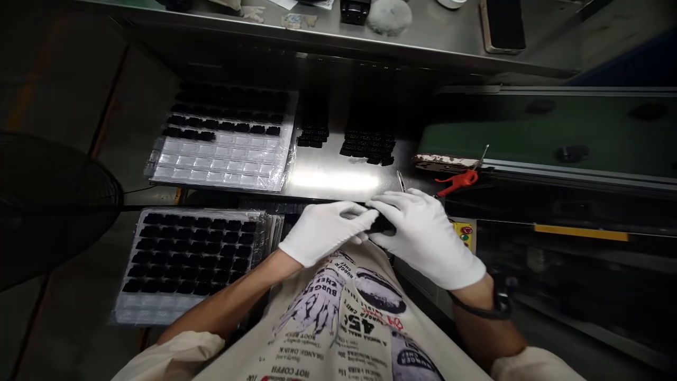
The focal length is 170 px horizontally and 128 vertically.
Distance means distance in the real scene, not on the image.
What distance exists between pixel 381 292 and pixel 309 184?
52.5 cm

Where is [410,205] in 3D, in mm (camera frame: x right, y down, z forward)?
(100, 24, 221)

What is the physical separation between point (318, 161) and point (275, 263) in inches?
22.11

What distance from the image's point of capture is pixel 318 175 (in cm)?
68.3

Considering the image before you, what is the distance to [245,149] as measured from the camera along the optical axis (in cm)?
62.5

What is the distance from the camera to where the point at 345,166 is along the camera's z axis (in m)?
0.695

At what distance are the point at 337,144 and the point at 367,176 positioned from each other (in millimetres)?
220

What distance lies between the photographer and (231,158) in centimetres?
62.3

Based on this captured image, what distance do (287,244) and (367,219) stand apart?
11.5 cm

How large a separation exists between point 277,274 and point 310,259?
45mm

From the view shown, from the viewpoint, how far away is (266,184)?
613 millimetres

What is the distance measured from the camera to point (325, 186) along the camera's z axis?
0.681 metres

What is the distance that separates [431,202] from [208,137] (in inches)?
30.96

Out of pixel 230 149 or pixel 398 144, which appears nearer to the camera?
pixel 230 149

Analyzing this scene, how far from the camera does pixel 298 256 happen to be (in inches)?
7.85

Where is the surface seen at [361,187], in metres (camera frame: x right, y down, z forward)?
(0.106, -0.024, 0.690)

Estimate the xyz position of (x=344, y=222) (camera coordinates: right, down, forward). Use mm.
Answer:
(11, 54, 220)

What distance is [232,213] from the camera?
68.6 centimetres

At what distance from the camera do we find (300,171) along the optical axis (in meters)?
0.679

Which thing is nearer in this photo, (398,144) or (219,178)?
(219,178)
